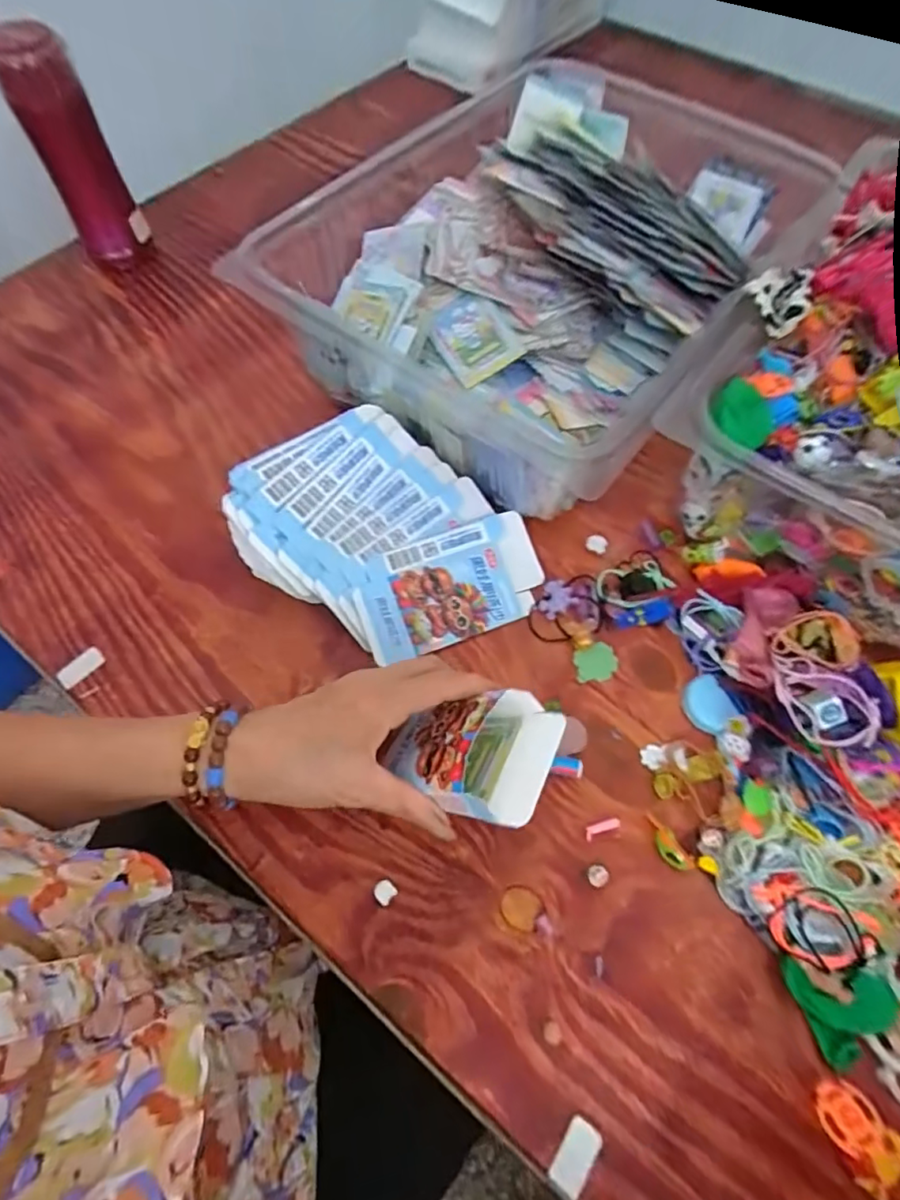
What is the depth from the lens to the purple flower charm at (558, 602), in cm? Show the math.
Edges: (568, 583), (543, 615)
Real size parallel to the image plane ≈ 3.2 cm
Apparent size = √((568 − 543)² + (615 − 583)²) = 41 px
Focal length ≈ 570 px
Depth = focal length × real size / apparent size = 570 × 3.2 / 41 = 44.5 cm
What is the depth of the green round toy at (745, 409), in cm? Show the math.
Edges: (718, 389), (766, 442)
Real size parallel to the image plane ≈ 4.7 cm
Apparent size = √((766 − 718)² + (442 − 389)²) = 72 px
Depth = focal length × real size / apparent size = 570 × 4.7 / 72 = 37.2 cm
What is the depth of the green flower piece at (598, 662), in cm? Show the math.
Edges: (572, 662), (618, 662)
Real size parallel to the image plane ≈ 3.4 cm
Apparent size = 618 − 572 = 46 px
Depth = focal length × real size / apparent size = 570 × 3.4 / 46 = 42.1 cm
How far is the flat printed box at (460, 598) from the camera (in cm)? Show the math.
Edges: (360, 621), (537, 556)
Real size parallel to the image plane ≈ 14.5 cm
Apparent size = √((537 − 360)² + (621 − 556)²) = 189 px
Depth = focal length × real size / apparent size = 570 × 14.5 / 189 = 43.7 cm
